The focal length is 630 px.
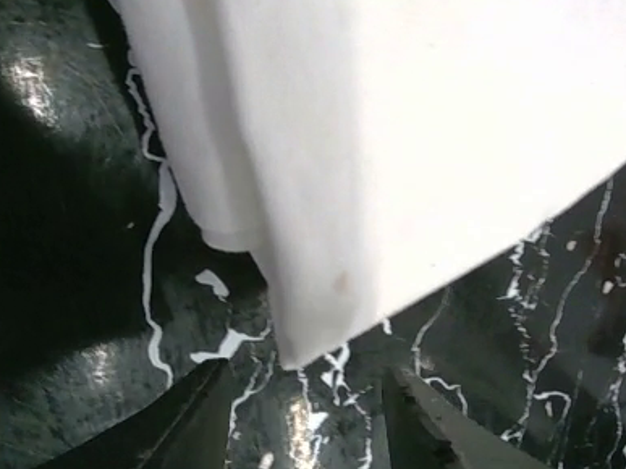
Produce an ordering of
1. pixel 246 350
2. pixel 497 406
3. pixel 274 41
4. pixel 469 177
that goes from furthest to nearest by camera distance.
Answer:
pixel 497 406 → pixel 246 350 → pixel 469 177 → pixel 274 41

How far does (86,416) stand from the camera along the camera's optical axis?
0.503 feet

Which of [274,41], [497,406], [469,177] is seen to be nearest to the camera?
[274,41]

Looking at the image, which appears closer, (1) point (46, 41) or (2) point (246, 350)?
(1) point (46, 41)

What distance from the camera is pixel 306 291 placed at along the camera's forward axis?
0.14 metres

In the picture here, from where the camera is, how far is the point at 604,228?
10.83 inches

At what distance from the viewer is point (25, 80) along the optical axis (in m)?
0.12

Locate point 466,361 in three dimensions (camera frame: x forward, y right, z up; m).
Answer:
(0.244, 0.060, -0.050)

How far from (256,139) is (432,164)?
1.71 inches

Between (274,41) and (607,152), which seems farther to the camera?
(607,152)

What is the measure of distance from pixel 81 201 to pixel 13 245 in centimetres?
1.7

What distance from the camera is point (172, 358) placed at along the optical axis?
0.16 m

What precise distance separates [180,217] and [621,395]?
0.984 ft

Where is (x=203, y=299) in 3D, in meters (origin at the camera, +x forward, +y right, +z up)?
(0.163, -0.029, -0.017)

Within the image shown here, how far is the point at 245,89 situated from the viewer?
118 mm

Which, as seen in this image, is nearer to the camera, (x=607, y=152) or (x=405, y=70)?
(x=405, y=70)

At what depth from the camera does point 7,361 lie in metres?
0.14

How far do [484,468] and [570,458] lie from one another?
11.55 inches

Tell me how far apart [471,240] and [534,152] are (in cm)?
2.9

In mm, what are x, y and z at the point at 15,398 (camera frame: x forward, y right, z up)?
(141, -68, -38)

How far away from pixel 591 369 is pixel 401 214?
221 mm

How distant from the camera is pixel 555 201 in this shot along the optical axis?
0.18 m

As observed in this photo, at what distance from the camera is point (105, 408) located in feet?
0.51
